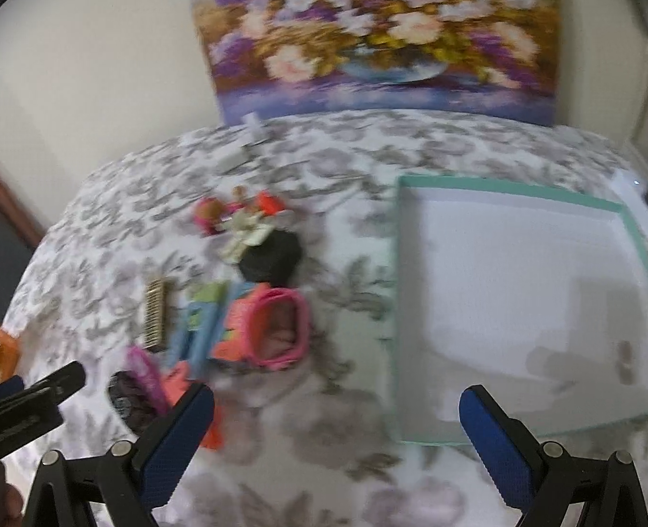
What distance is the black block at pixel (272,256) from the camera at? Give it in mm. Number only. 243
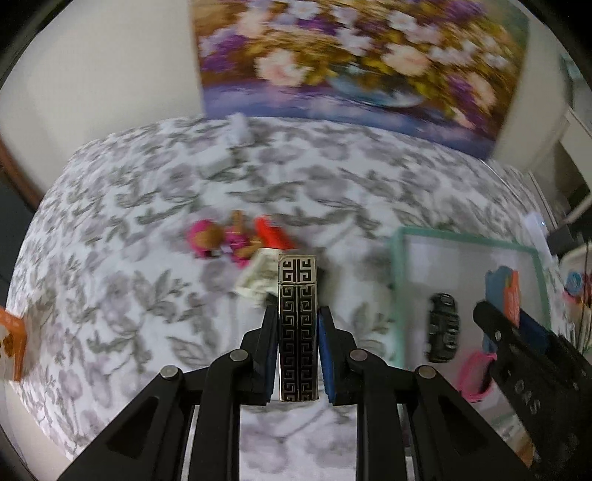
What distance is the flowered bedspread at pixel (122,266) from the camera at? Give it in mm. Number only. 227
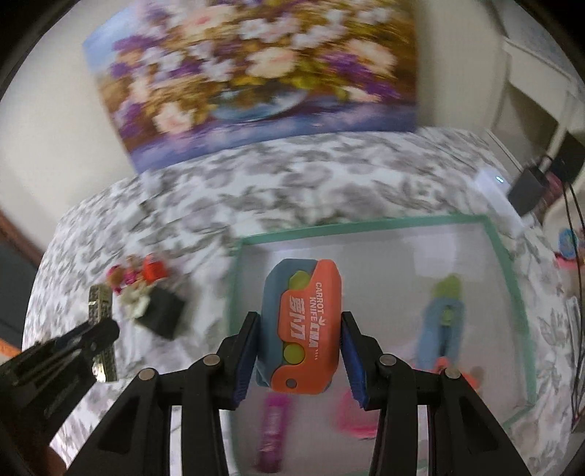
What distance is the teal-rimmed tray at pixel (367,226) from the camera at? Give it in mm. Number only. 214
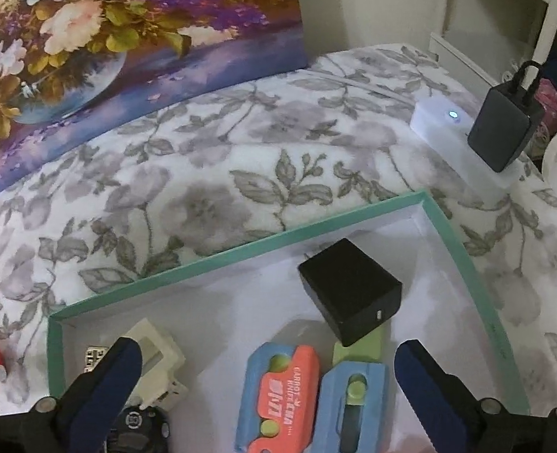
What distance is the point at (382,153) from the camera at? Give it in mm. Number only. 253
